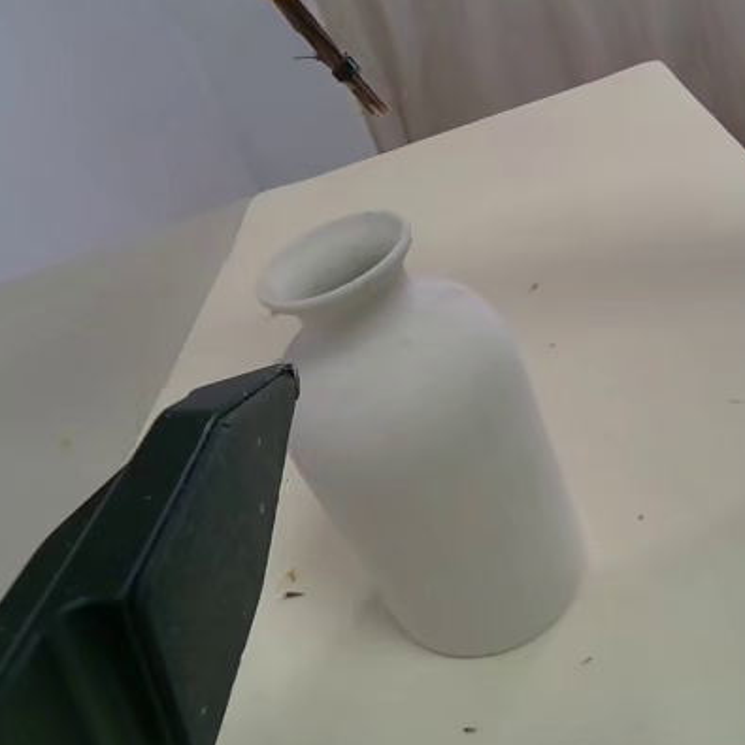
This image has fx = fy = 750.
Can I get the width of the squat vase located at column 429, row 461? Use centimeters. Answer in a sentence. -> Width-wise, the squat vase located at column 429, row 461 comes in at 7.2 cm.
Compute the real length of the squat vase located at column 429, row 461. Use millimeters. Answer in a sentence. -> Based on the photo, the length of the squat vase located at column 429, row 461 is estimated at 148 mm.
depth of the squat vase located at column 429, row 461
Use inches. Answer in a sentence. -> The squat vase located at column 429, row 461 has a depth from the camera of 7.8 in.
